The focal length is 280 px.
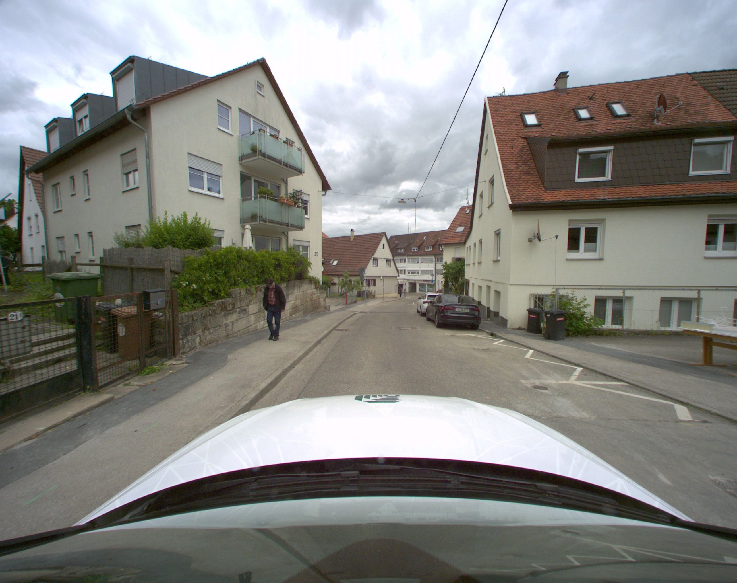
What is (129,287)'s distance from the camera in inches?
264

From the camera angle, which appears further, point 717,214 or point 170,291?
point 717,214

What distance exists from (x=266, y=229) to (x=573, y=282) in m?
13.6

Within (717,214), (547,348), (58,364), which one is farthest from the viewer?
(717,214)

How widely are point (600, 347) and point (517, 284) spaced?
4.11 meters

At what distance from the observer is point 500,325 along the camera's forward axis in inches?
470

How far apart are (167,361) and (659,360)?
386 inches

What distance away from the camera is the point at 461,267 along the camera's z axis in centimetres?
3080

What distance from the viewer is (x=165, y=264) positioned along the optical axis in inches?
231

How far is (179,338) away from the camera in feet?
17.6

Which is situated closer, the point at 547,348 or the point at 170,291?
the point at 170,291

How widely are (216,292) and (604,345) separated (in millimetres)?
10410

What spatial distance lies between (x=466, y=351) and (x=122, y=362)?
22.0ft

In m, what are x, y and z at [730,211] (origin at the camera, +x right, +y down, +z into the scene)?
(12.17, -2.64, 9.40)

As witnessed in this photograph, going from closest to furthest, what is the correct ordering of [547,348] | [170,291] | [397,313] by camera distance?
[170,291]
[547,348]
[397,313]

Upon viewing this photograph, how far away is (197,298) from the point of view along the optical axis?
655cm

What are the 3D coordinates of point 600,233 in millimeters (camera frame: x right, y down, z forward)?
(8510, -2099, 10369)

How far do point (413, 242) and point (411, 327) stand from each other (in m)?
60.6

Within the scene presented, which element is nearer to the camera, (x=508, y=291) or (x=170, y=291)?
(x=170, y=291)

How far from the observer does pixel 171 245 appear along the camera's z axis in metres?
6.54

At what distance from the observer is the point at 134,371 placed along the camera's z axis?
14.3ft

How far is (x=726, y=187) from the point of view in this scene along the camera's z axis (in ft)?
30.3

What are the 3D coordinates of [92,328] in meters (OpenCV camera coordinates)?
(-3.63, 0.49, 3.55)
